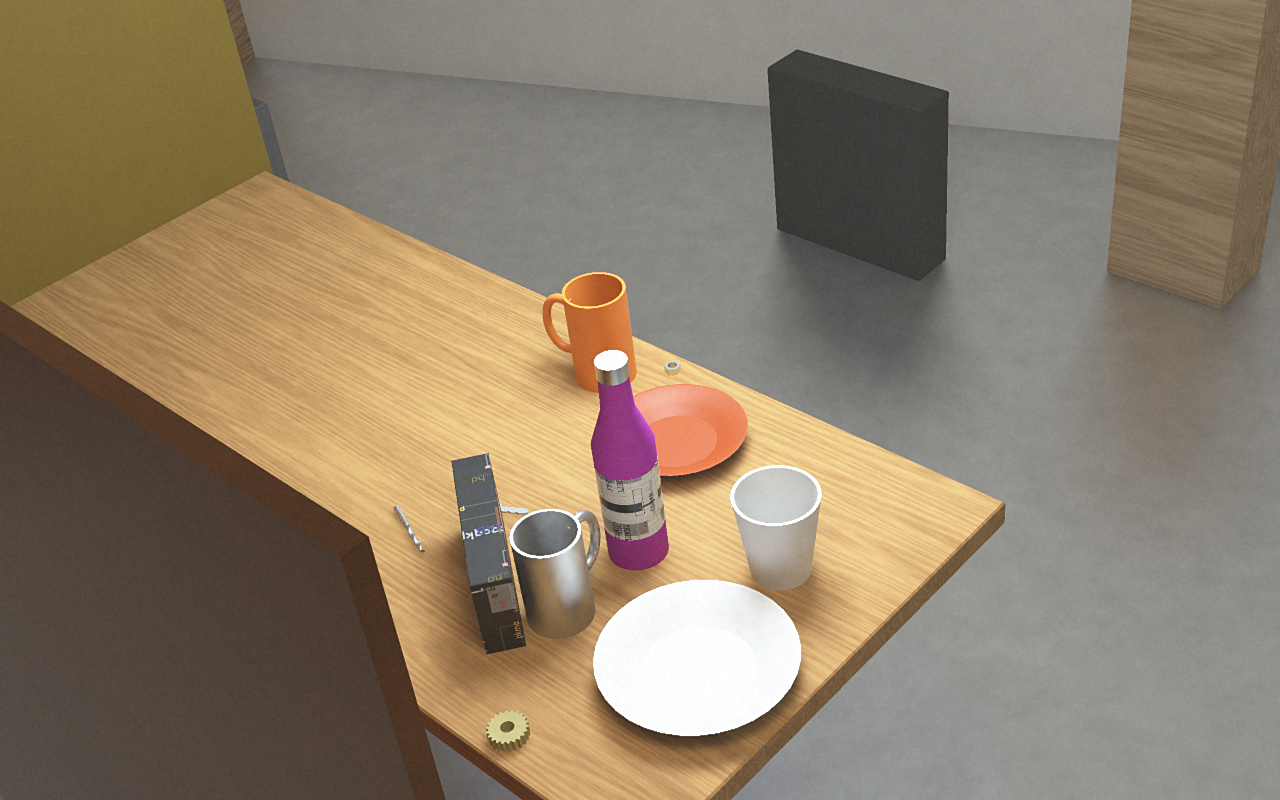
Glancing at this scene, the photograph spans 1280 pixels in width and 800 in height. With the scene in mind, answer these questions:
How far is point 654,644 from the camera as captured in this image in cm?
139.8

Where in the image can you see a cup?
[777,544]

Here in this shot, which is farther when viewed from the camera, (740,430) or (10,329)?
(740,430)

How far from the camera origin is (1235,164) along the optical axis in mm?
3020

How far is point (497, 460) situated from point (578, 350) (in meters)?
0.15

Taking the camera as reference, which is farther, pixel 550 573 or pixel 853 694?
pixel 853 694

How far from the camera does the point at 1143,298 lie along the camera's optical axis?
328.7 cm

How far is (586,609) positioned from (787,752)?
3.654 feet

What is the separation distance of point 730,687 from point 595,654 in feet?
0.41

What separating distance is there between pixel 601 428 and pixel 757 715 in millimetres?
294

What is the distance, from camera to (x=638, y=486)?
1.42m

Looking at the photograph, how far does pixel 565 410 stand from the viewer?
1.69m

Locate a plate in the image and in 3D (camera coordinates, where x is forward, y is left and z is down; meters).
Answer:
(697, 657), at (1.379, -0.052, 0.231)

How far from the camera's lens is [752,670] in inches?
53.56

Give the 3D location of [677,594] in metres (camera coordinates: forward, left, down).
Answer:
(1.423, -0.035, 0.180)

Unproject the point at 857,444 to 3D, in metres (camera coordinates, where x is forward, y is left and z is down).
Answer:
(1.595, -0.226, 0.046)

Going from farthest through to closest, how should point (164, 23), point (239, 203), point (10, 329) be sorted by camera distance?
point (239, 203)
point (164, 23)
point (10, 329)

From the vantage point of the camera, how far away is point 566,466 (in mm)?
1617

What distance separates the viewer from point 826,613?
141.1 centimetres
